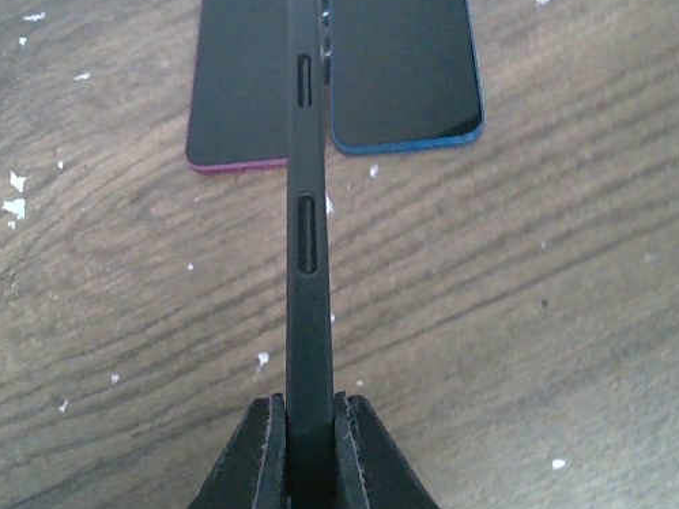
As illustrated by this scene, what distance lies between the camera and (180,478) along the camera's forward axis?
0.217 m

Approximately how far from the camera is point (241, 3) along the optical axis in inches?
11.47

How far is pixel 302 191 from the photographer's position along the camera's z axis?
10.1cm

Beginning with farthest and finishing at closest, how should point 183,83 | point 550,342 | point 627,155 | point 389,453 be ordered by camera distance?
point 183,83 > point 627,155 > point 550,342 > point 389,453

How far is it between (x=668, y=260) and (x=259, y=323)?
171 mm

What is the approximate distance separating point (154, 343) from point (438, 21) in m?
0.210

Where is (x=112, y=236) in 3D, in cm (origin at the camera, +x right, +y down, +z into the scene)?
(-11.4, -0.9, 26.1)

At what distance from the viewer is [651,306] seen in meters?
0.217

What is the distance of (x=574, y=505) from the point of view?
197 millimetres

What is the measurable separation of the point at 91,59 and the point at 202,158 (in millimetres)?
115

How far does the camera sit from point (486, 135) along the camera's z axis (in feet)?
0.828

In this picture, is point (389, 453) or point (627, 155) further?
point (627, 155)

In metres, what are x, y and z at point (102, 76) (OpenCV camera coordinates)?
(-0.139, -0.104, 0.299)

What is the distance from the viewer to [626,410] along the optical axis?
0.205 metres

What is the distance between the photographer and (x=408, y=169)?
9.90 inches

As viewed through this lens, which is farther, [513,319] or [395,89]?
[395,89]

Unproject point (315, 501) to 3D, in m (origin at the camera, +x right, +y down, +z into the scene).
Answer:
(-0.004, 0.037, 0.080)

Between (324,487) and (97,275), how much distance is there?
0.210m

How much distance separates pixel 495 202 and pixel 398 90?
7.2 cm

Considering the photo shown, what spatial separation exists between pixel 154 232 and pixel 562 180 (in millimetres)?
192

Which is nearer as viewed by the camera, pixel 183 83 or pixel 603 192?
pixel 603 192

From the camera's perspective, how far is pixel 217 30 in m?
0.288

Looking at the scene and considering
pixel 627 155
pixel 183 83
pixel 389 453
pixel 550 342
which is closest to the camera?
pixel 389 453
